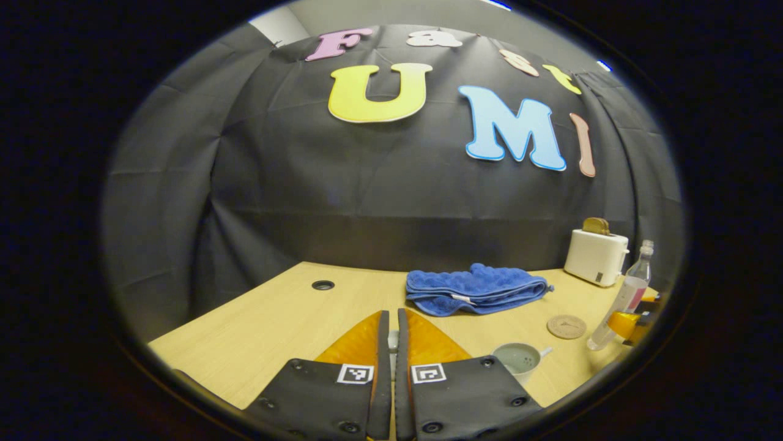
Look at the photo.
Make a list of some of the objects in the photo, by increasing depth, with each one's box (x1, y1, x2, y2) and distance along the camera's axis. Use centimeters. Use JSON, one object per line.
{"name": "blue towel", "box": [406, 263, 554, 317], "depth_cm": 37.0}
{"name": "colorful letter cutout", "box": [458, 86, 566, 171], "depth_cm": 43.1}
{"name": "colorful letter cutout", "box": [328, 63, 432, 123], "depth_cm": 46.5}

